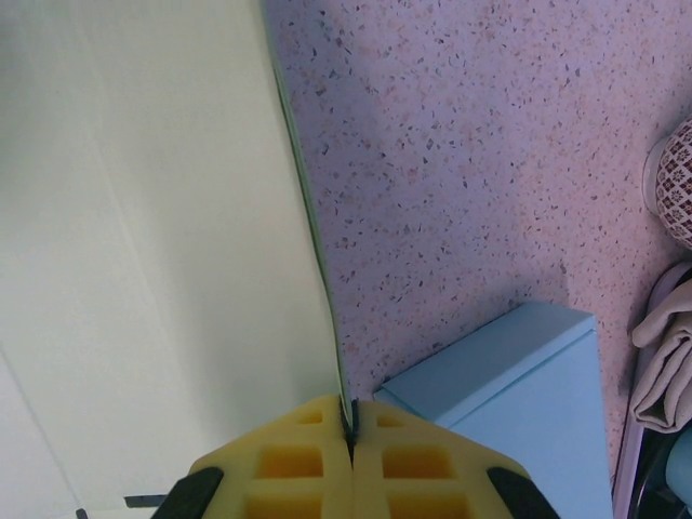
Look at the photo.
The point at (80, 354) or the point at (593, 88), which one's closer? The point at (80, 354).
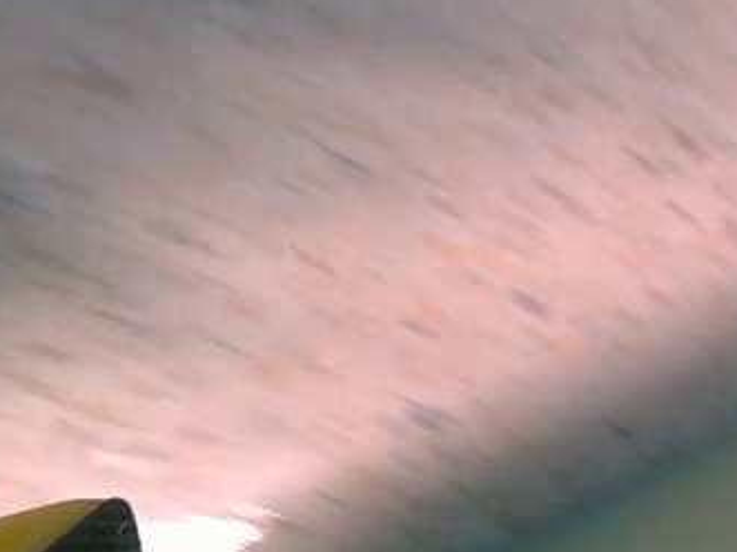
The point at (390, 72) or the point at (715, 399), which one's closer? The point at (390, 72).
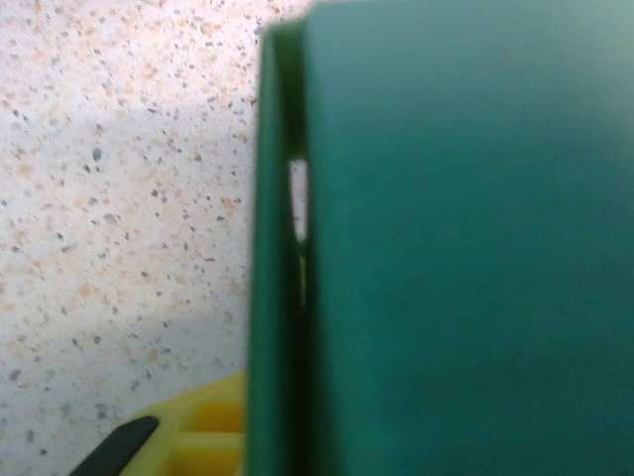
The point at (218, 39) or the point at (27, 386), which one's closer? The point at (27, 386).
